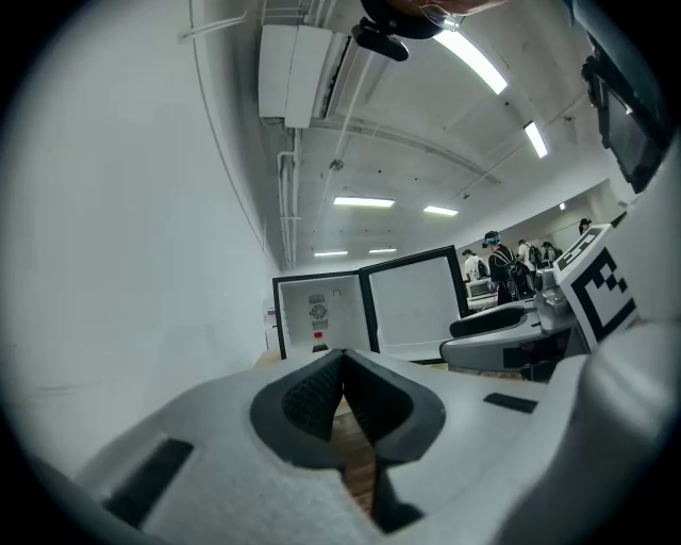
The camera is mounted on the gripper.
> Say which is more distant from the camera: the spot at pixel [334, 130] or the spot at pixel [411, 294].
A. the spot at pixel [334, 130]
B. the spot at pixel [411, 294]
A
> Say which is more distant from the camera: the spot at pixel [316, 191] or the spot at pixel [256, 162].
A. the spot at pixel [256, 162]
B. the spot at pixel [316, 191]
B
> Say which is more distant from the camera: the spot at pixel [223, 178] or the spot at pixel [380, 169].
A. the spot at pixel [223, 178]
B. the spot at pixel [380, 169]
B
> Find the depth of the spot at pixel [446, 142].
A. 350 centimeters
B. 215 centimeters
B
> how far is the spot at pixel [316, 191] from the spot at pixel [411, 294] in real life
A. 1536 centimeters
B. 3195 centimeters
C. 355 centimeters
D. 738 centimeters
C
